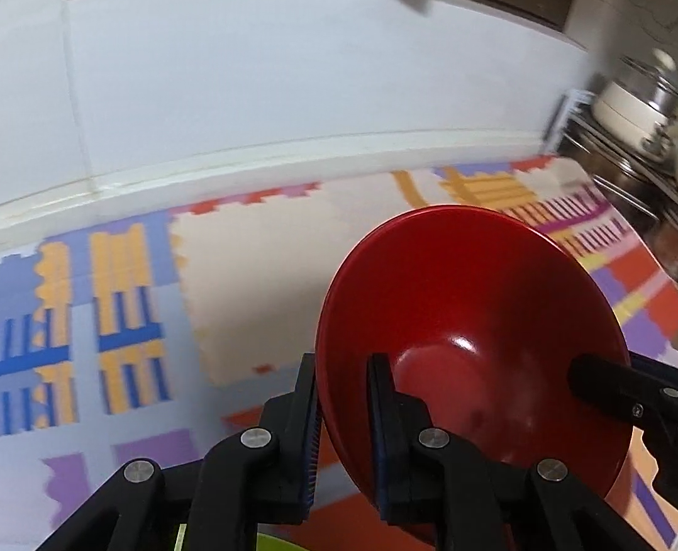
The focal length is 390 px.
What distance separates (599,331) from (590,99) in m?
0.637

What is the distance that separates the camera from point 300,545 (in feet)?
0.643

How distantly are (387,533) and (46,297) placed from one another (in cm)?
33.7

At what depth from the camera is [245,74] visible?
1.041ft

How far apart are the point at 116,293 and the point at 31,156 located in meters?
0.157

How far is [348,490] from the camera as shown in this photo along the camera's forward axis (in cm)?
22.6

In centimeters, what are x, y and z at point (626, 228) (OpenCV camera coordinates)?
(47.5, -7.6, 50.8)

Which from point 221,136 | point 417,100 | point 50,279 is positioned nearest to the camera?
point 50,279

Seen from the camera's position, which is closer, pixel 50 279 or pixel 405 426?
pixel 405 426

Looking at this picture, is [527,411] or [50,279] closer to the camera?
[527,411]

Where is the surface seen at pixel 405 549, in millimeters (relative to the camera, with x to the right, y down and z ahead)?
(42, 177, 201)

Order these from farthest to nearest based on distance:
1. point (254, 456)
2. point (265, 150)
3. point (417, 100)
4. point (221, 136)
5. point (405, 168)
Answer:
point (405, 168) → point (417, 100) → point (265, 150) → point (221, 136) → point (254, 456)

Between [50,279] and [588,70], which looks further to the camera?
[588,70]

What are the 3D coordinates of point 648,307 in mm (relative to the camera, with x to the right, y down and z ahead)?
(420, 47, 400)

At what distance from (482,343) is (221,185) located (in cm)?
31.8

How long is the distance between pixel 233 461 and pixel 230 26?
1.097 ft

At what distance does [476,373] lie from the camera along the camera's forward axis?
5.74 inches

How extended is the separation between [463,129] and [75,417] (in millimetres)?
562

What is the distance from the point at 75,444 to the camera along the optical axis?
0.206m

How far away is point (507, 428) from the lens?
131 millimetres

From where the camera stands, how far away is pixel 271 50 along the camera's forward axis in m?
0.310

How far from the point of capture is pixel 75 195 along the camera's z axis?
31.2 cm

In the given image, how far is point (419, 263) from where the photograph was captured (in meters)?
0.136
